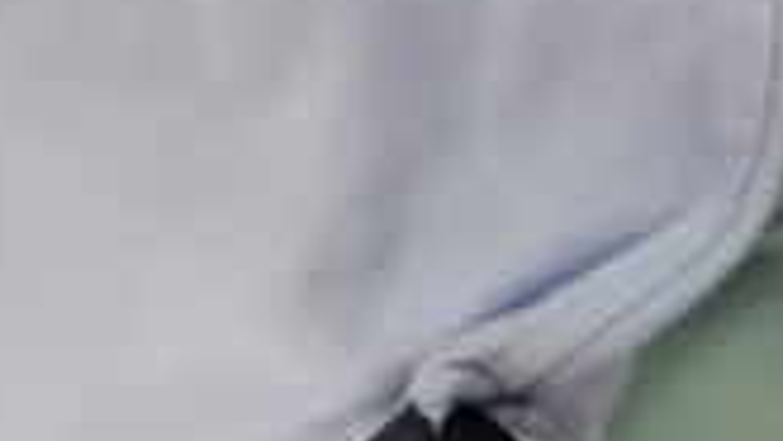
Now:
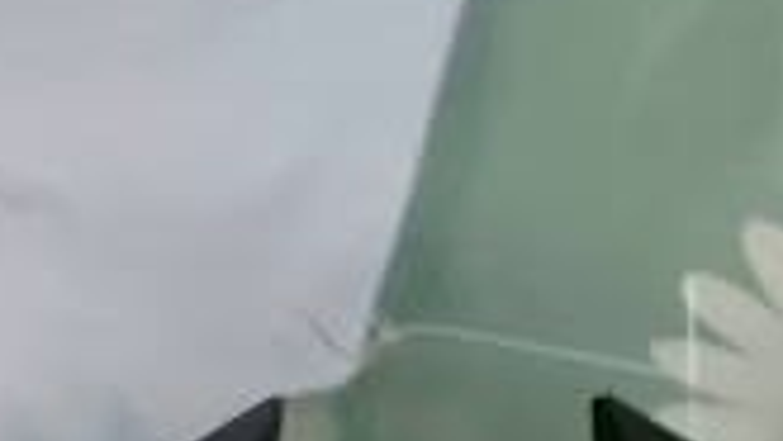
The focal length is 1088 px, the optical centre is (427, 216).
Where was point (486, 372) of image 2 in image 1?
out of view
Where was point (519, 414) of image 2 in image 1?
out of view
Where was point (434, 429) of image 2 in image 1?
out of view
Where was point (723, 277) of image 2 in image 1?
out of view
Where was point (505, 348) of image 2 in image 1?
out of view
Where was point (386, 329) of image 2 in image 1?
out of view
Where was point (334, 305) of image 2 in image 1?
out of view
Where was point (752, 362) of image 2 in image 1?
out of view
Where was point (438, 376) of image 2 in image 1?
out of view
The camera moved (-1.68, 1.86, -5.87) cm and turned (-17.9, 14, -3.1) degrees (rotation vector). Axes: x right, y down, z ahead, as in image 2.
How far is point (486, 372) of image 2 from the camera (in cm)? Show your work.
In image 1: out of view, so can't triangulate
Estimated depth ≈ 28.9 cm
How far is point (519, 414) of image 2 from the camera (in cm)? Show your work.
In image 1: out of view, so can't triangulate
Estimated depth ≈ 29.1 cm
